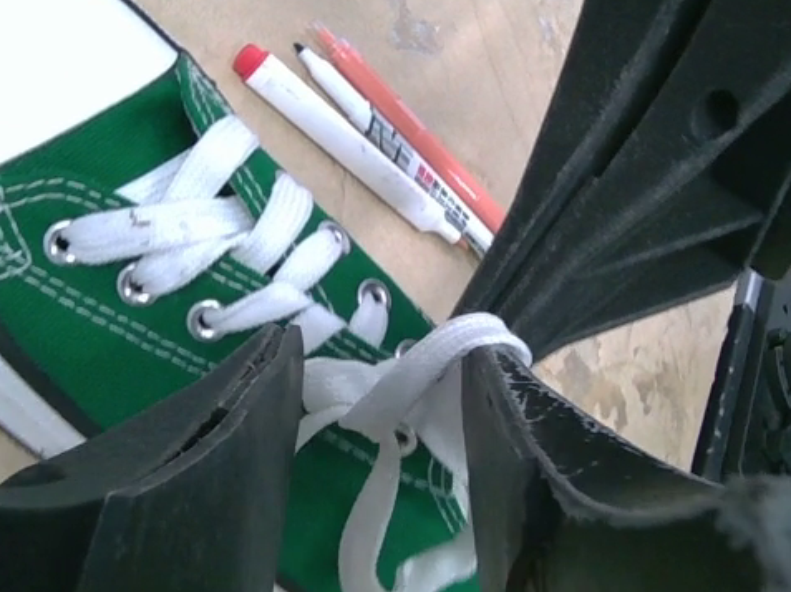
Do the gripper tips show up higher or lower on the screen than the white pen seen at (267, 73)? lower
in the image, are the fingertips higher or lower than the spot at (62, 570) higher
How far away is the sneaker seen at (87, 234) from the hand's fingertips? 0.064 meters
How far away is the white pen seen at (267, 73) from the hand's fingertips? 0.122 meters
